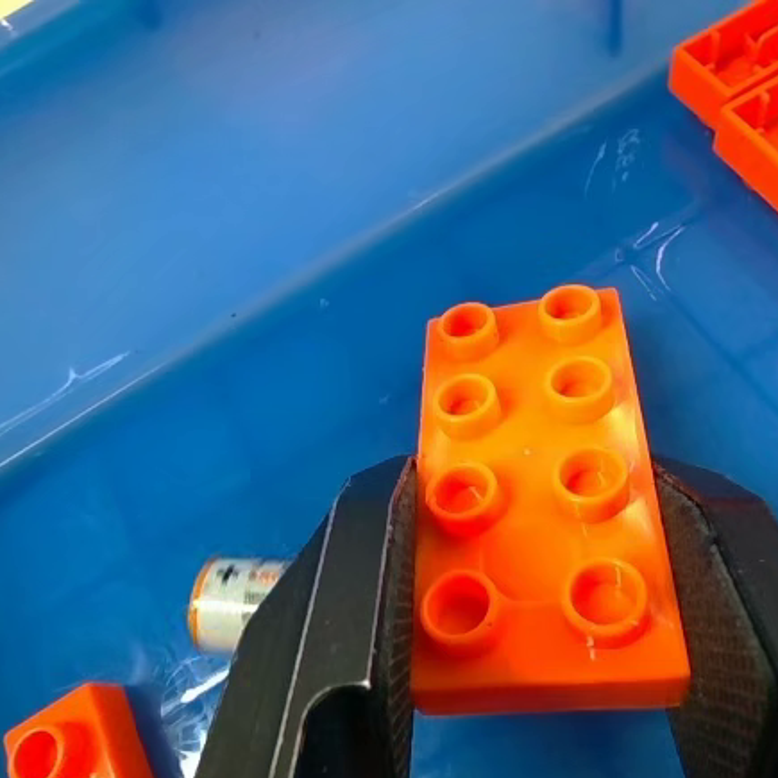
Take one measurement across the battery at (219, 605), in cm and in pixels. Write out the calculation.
True size: about 1.6 cm
Edges: (195, 644), (250, 558)
Size in pixels = sqrt((250 - 195)^2 + (644 - 558)^2) = 102 px
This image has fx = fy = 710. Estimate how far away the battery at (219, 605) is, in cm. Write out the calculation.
Distance from the camera = focal length * true size / size in pixels = 710 * 1.6 / 102 = 11.1 cm
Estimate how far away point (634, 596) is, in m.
0.078
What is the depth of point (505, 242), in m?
0.130
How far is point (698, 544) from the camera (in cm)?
7.4
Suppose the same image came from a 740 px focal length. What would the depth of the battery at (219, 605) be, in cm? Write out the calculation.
Distance from the camera = focal length * true size / size in pixels = 740 * 1.6 / 102 = 11.6 cm
